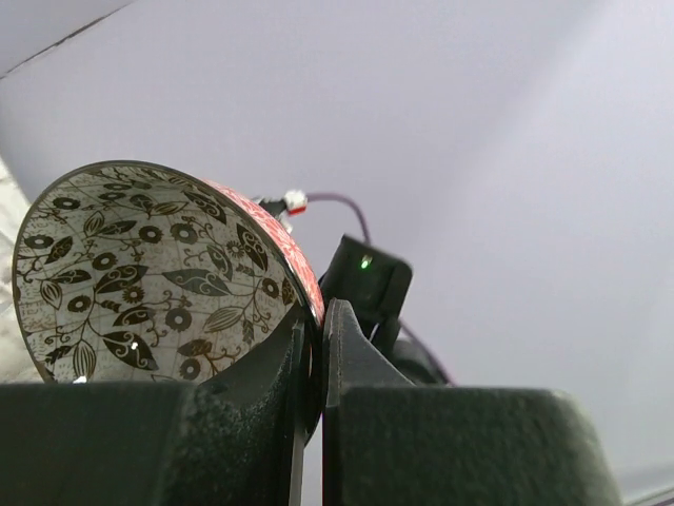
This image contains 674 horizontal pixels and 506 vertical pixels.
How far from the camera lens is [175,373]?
0.178 metres

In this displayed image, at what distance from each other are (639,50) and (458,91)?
236mm

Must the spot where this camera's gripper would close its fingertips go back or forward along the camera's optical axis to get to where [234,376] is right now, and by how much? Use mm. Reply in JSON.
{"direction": "back", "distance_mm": 70}

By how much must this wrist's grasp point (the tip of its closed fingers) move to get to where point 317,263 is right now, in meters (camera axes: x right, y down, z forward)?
(-0.028, -0.012, 0.469)

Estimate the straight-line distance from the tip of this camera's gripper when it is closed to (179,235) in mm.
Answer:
68

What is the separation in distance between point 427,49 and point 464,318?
38.5 centimetres

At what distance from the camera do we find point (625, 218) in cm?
57.7

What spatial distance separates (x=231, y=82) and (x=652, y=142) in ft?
1.911

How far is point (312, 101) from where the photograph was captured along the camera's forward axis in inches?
22.48

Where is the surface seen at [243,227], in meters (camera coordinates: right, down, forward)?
(-0.037, -0.012, 0.159)

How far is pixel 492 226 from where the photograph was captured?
0.590m

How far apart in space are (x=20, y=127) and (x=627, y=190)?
87.0cm

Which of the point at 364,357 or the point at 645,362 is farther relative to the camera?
the point at 645,362

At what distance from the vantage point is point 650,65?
0.535 meters

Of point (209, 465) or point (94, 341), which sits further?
point (94, 341)

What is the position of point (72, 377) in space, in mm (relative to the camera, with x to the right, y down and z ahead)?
(-107, 47, 163)

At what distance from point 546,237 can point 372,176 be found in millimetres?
264

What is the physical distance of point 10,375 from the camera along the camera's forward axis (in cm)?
43.0

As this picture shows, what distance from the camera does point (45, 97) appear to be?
0.584m

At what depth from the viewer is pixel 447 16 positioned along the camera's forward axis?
0.538 metres

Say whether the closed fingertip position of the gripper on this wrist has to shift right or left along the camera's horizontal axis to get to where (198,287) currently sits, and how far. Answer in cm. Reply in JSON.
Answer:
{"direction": "left", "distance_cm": 5.4}

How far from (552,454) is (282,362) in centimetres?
6.5

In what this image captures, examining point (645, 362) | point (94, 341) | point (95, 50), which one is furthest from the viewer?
point (645, 362)

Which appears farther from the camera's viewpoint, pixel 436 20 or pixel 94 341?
pixel 436 20

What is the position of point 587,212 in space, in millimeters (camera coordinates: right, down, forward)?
(348, -65, 578)

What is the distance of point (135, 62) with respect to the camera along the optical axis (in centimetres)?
57.1

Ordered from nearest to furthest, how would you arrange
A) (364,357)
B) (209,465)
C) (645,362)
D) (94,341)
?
(209,465)
(364,357)
(94,341)
(645,362)
